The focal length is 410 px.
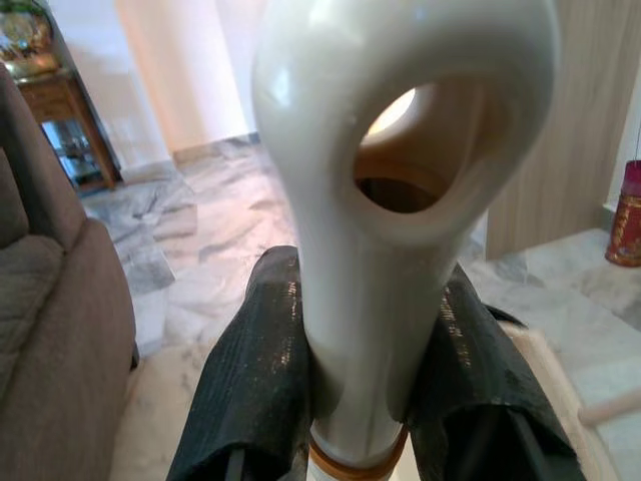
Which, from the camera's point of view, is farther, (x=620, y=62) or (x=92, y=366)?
(x=620, y=62)

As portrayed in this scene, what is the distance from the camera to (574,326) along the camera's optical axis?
1058 mm

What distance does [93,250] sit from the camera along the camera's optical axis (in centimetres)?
96.7

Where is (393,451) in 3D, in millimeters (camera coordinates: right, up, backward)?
(13, -41, -79)

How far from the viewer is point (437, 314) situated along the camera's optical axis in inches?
2.45

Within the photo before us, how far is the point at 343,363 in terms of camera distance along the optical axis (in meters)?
0.063

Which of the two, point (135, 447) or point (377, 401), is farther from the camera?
point (135, 447)

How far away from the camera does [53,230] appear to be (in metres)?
0.880

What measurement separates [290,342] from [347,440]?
26mm

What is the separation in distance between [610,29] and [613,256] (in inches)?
25.12

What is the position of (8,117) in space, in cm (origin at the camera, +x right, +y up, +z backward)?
(-66.1, 25.3, -84.1)

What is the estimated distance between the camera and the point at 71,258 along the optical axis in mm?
890

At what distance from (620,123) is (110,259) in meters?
1.507

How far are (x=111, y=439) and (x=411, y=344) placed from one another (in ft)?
3.404

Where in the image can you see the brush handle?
(386, 199)

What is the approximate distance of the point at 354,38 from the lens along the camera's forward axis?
0.051 m

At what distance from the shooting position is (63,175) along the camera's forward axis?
0.968 meters
